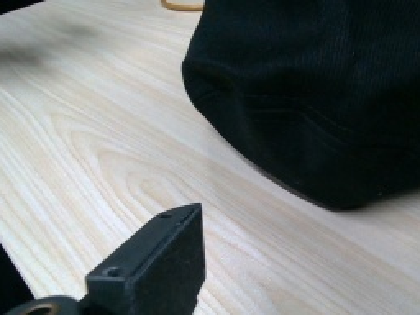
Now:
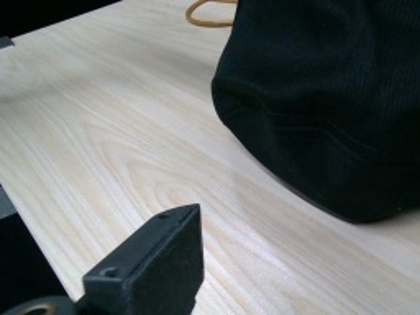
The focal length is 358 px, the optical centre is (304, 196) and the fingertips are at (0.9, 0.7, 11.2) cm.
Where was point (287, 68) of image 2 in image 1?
[259, 46]
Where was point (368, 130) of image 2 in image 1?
[344, 111]
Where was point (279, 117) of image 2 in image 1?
[252, 99]
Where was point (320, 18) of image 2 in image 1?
out of view
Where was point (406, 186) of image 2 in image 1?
[386, 170]
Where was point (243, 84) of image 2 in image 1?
[214, 65]
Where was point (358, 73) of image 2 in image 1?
[332, 49]
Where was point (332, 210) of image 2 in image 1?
[310, 197]
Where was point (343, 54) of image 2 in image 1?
[317, 30]
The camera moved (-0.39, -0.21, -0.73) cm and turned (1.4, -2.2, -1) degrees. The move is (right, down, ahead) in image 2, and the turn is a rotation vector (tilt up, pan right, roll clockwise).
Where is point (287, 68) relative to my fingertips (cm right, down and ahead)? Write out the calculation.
In image 1: (259, 46)
Lens distortion: small
Corrected for the turn = (259, 46) rotated by (-1.4, 2.2, 1) degrees = (276, 56)
Disparity in y = 56 - 68 = -12 px
Pixels from centre = 56 - 196 = -140 px
Depth = (focal length * move down - pixels from centre * move ahead) / disparity = (358 * (-0.21) - (-140) * (-0.73)) / (-12) = (-75.18 - 102.2) / (-12) = -177.38 / (-12) = 14.8 cm
Right of the camera = (x - centre x) * depth / focal length = (287 - 304) * 14.8 / 358 = -0.7 cm
Down from the camera = (y - centre y) * depth / focal length = (68 - 196) * 14.8 / 358 = -5.3 cm
Offset = (right, down, depth) - fingertips = (-0.7, -5.3, 14.8) - (0.9, 0.7, 11.2) = (-1.6, -6.0, 3.6) cm
Between the fingers? no
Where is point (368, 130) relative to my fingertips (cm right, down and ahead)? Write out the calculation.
In image 1: (344, 111)
Lens distortion: small
Corrected for the turn = (344, 111) rotated by (-1.4, 2.2, 1) degrees = (359, 121)
Disparity in x = 359 - 368 = -9 px, too small to triangulate
Depth: about 13.8 cm
Right of the camera = (x - centre x) * depth / focal length = (368 - 304) * 13.8 / 358 = 2.5 cm
Down from the camera = (y - centre y) * depth / focal length = (130 - 196) * 13.8 / 358 = -2.5 cm
Offset = (right, down, depth) - fingertips = (2.5, -2.5, 13.8) - (0.9, 0.7, 11.2) = (1.6, -3.2, 2.6) cm
Between the fingers? no
